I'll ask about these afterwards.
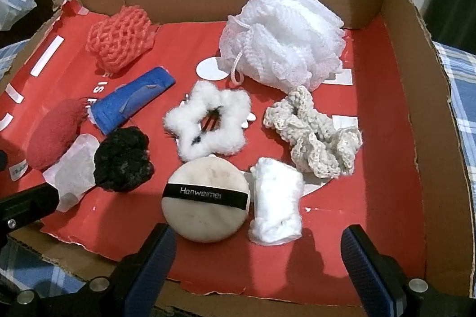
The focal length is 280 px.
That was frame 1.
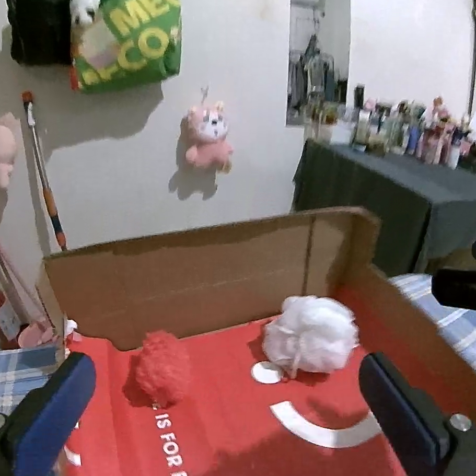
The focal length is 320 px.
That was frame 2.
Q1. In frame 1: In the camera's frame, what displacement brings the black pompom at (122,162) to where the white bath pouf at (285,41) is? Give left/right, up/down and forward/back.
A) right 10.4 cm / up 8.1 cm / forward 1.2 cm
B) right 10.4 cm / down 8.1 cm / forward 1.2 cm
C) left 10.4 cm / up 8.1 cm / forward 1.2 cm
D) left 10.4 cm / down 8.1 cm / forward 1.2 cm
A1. A

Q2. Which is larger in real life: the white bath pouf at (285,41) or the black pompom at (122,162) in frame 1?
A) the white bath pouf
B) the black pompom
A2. A

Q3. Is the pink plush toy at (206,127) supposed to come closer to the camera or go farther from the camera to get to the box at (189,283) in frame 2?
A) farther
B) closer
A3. B

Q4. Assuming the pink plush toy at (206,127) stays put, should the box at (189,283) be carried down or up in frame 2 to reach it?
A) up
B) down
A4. A

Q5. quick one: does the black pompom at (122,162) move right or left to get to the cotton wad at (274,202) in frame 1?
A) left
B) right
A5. B

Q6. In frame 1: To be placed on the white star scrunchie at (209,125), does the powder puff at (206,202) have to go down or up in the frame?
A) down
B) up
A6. B

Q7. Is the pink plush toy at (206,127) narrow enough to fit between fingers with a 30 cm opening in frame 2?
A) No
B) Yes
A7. B

